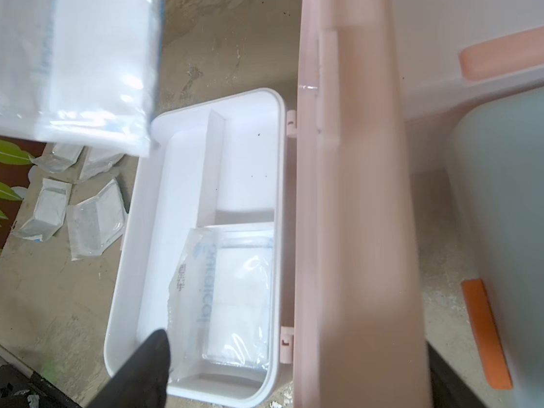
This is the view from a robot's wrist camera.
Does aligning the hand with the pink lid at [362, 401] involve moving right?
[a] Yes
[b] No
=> a
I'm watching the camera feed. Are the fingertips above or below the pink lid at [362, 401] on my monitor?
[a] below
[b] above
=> b
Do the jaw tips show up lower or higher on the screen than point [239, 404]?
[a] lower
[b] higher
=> b
